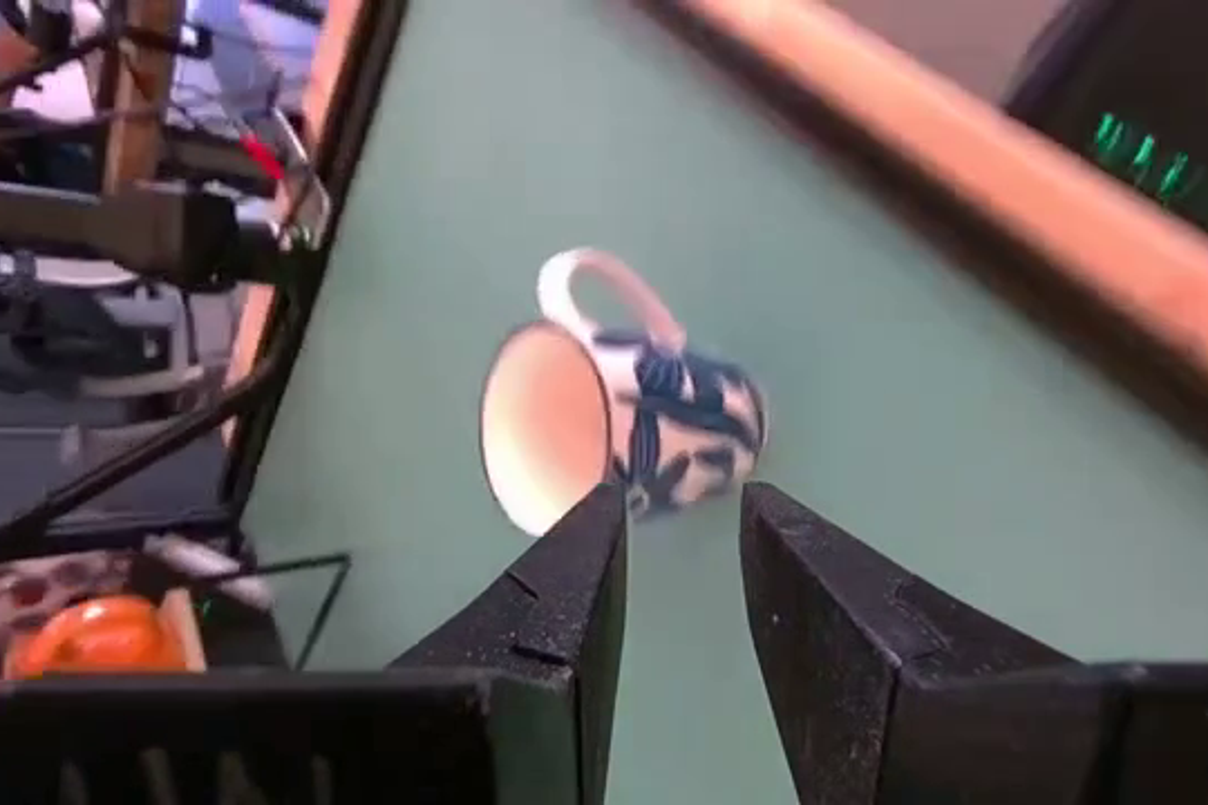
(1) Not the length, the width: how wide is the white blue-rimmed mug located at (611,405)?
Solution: I'd put it at 4.0 inches.
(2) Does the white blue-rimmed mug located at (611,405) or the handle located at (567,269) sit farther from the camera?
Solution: The handle is more distant.
